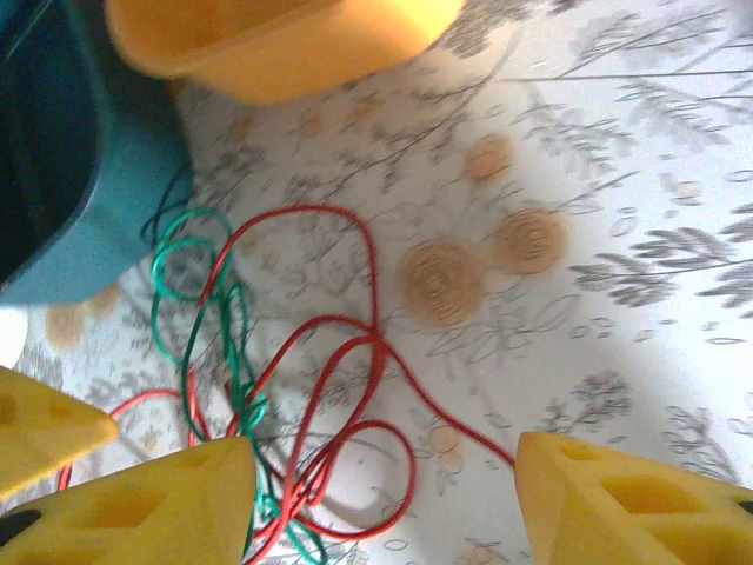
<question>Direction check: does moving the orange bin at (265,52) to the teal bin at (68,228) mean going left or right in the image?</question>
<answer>Left.</answer>
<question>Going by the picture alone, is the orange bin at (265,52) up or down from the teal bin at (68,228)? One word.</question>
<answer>Up.</answer>
